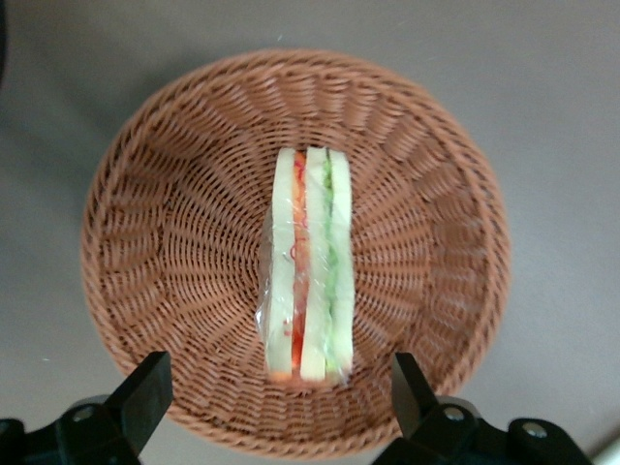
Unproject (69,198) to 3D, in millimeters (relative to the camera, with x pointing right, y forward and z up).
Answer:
(-196, 300, 32)

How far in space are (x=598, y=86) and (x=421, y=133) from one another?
15.0 centimetres

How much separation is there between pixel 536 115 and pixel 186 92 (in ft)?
0.83

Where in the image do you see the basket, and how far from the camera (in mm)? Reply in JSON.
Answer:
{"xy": [175, 242], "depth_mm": 295}

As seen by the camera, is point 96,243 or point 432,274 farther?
point 432,274

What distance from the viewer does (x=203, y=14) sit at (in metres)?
0.27

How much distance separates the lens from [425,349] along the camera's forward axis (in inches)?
11.35

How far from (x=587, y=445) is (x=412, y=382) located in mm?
343

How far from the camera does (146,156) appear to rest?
25.2cm

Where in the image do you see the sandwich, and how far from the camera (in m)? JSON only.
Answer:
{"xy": [307, 281], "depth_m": 0.231}

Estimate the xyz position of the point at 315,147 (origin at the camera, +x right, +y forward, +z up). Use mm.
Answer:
(2, 278, 67)

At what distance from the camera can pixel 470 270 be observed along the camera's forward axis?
0.27 meters

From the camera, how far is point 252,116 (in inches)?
10.55

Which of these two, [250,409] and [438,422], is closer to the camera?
[438,422]

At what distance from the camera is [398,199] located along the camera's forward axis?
0.28m

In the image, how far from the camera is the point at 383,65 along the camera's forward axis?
10.87 inches

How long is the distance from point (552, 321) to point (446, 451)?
29.0 centimetres

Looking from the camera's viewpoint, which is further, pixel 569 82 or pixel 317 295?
pixel 569 82

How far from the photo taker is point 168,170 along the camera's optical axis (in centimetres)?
27.2
